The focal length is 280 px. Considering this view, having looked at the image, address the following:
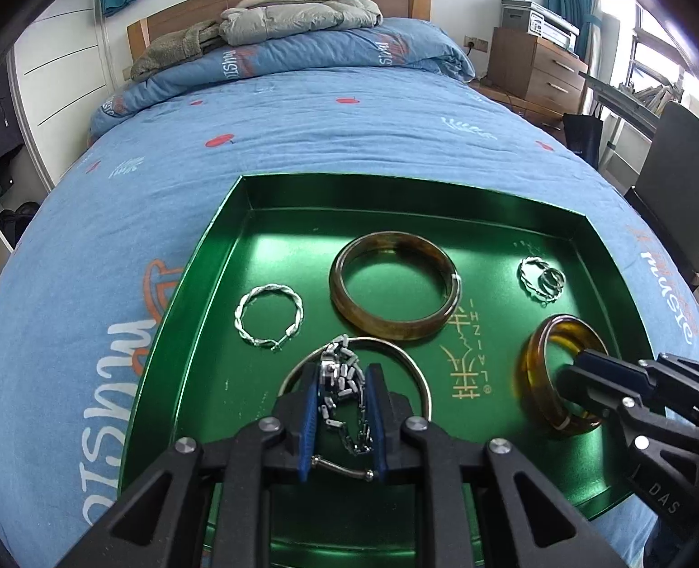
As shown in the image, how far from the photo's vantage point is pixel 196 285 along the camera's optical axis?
13.7 centimetres

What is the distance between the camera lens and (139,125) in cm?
51.4

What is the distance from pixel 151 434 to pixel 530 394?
0.193 metres

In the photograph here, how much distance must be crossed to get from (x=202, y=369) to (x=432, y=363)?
12.0 centimetres

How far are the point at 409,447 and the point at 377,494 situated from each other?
0.047m

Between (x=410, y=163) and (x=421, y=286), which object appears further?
(x=410, y=163)

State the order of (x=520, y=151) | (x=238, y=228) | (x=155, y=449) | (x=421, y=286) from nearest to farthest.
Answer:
(x=155, y=449) < (x=421, y=286) < (x=238, y=228) < (x=520, y=151)

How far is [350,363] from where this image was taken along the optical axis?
0.123 m

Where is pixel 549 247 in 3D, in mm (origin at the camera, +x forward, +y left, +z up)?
(193, -172, 34)

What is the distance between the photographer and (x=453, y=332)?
14.5cm

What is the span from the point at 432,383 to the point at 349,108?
0.445 m

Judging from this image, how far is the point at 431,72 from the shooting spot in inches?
32.01

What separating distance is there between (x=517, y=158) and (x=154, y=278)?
1.490ft

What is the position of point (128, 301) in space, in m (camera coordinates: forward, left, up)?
(0.156, 0.162, -0.010)

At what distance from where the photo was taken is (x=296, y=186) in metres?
0.193

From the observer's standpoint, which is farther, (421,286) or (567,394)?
(421,286)

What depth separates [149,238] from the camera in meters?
0.197

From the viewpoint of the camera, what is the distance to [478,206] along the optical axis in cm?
19.3

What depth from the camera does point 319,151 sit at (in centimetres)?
28.5

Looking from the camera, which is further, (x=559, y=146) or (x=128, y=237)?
(x=559, y=146)

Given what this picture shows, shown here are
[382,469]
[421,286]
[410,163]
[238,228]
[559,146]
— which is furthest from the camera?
[559,146]

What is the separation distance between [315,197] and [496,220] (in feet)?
0.476

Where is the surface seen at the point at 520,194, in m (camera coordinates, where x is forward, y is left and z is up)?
(0.253, -0.189, 0.101)
